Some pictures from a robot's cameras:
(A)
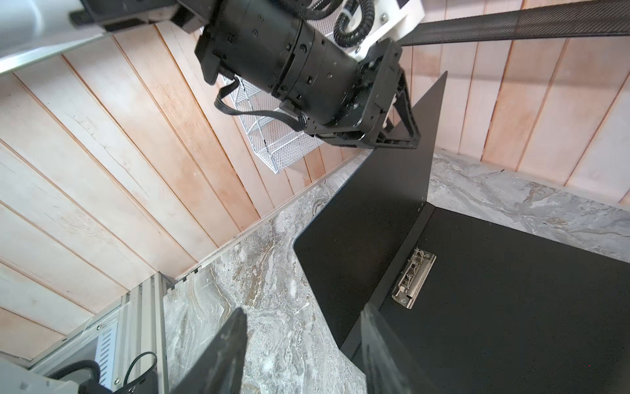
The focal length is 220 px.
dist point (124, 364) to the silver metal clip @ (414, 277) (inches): 20.5
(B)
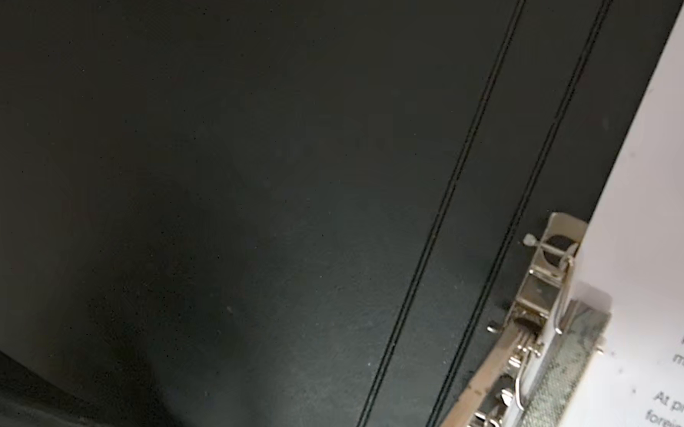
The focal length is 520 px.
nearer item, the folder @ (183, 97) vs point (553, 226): point (553, 226)
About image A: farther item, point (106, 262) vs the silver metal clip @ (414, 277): point (106, 262)
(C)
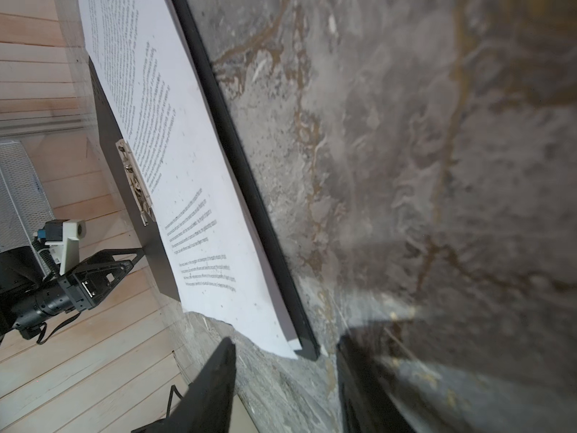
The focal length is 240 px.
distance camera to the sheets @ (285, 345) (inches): 4.8
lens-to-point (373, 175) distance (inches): 2.5
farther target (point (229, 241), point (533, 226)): point (229, 241)
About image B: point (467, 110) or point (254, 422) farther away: point (254, 422)
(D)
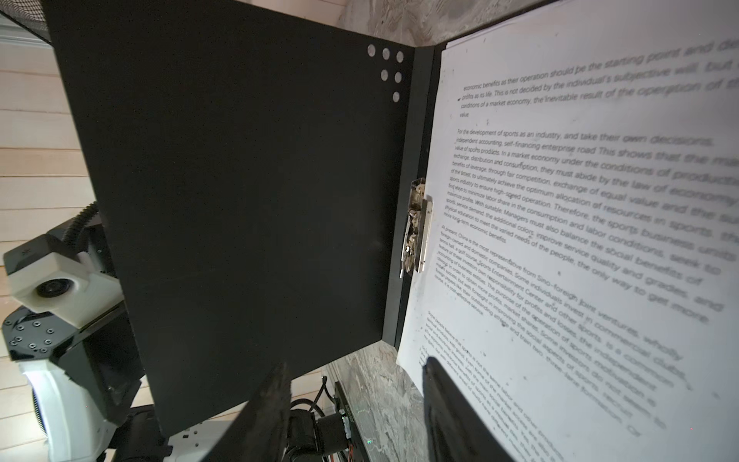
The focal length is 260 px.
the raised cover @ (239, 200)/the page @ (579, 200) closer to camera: page
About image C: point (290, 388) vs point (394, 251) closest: point (394, 251)
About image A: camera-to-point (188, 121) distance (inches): 17.8
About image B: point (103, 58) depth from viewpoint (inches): 7.2
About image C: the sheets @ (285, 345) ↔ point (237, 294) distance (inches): 1.8
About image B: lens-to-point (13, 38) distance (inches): 7.7
